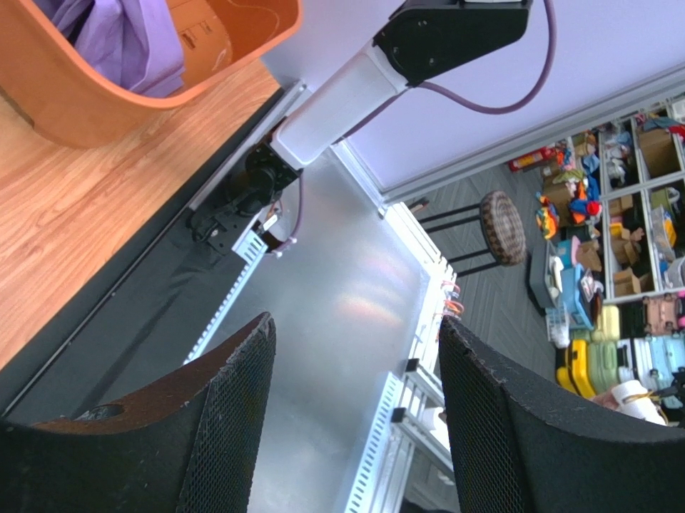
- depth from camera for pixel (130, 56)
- 45.5 cm
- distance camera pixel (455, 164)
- 87.7 cm
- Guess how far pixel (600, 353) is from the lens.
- 369.8 cm
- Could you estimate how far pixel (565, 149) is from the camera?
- 488.1 cm
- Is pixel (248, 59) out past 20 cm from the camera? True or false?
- true
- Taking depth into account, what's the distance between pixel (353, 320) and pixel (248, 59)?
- 45.9 cm
